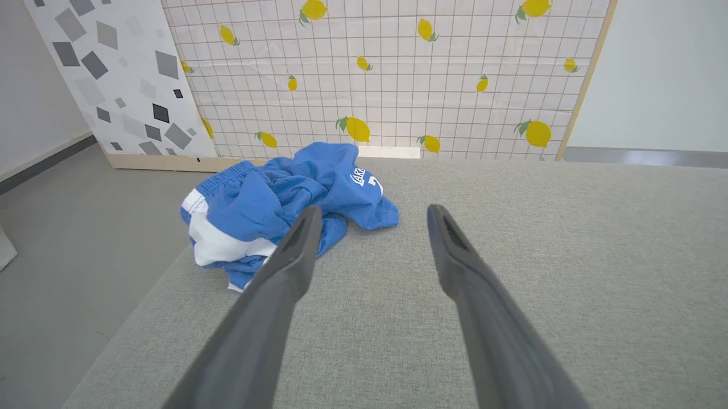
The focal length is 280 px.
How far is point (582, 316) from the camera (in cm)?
21.8
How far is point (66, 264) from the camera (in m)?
0.81
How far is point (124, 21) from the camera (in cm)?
83.7
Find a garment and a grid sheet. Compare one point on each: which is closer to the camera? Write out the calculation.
Garment: pixel (243, 206), depth: about 24.1 cm
Grid sheet: pixel (355, 71), depth: about 84.7 cm
Comparison: 24.1 < 84.7
Answer: garment
